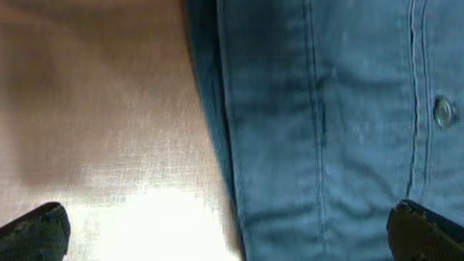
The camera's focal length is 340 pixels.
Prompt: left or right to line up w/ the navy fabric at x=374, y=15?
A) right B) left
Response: A

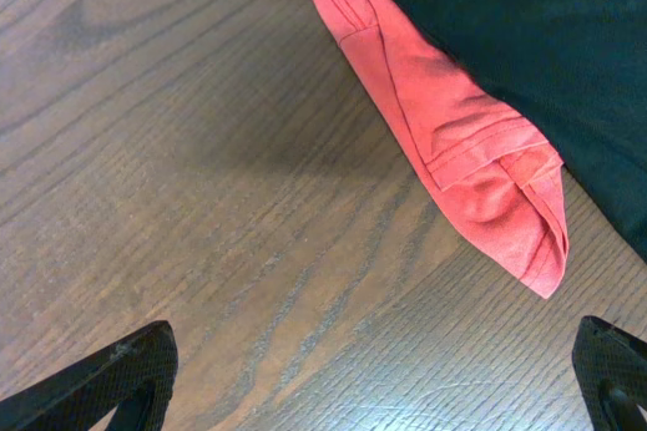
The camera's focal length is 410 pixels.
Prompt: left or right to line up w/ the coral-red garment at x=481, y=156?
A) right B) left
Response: A

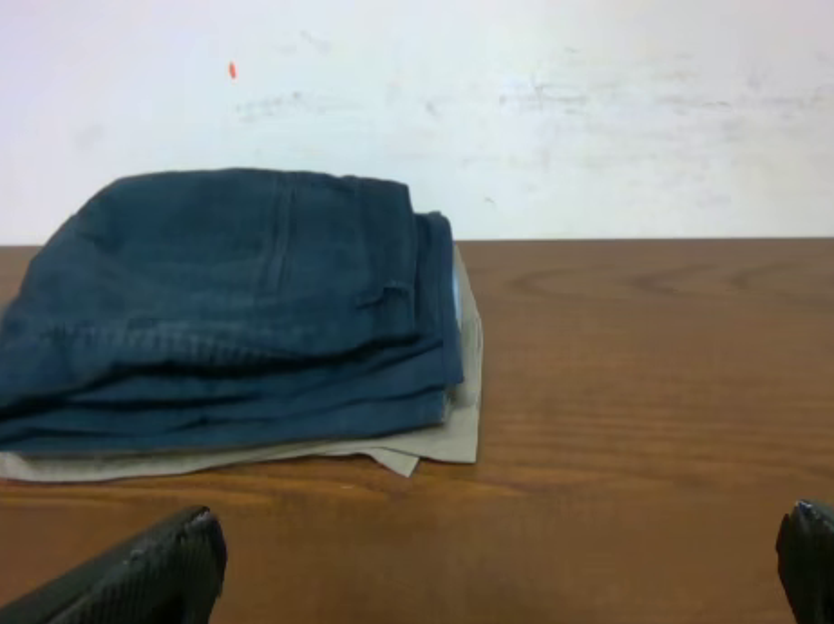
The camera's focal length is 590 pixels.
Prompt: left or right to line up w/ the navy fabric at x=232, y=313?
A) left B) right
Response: A

